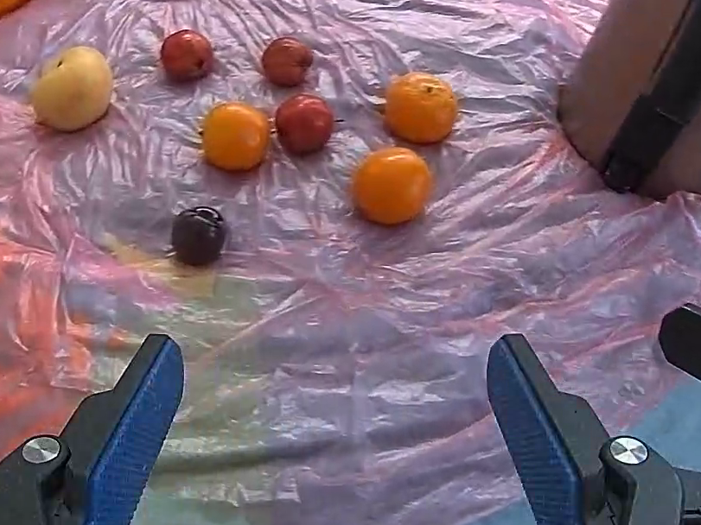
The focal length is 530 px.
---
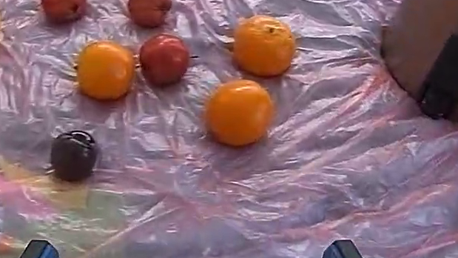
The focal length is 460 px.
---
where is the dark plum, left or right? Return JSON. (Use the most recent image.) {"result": "left"}
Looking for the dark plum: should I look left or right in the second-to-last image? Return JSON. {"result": "left"}
